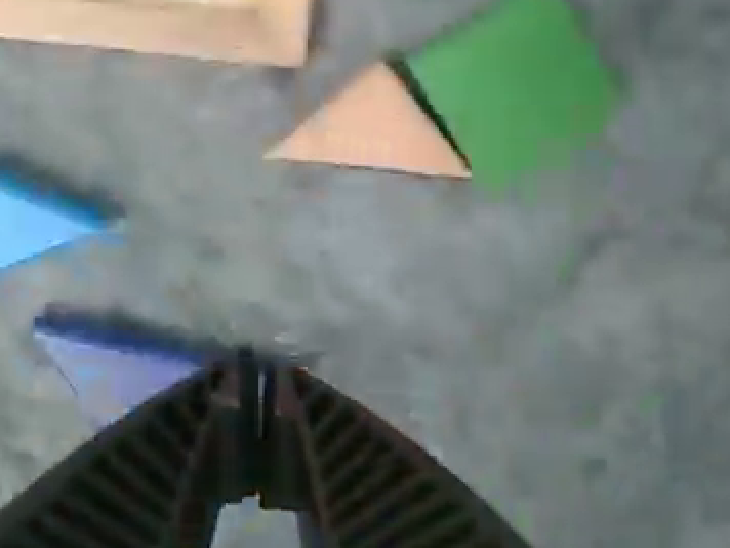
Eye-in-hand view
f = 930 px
### Find the distance between the tan triangle at (x=370, y=128) and the camera. Measure in millimetres. No need to be exact. Digits only.
208

### Distance of the surface at (x=191, y=505) relative to the tan triangle at (x=370, y=128)? Measure in millimetres. No need to be exact. Digits only.
122

### Compute the depth of the surface at (x=593, y=60) in camera coordinates. Measure in millimetres. No need to be exact. Digits only.
206

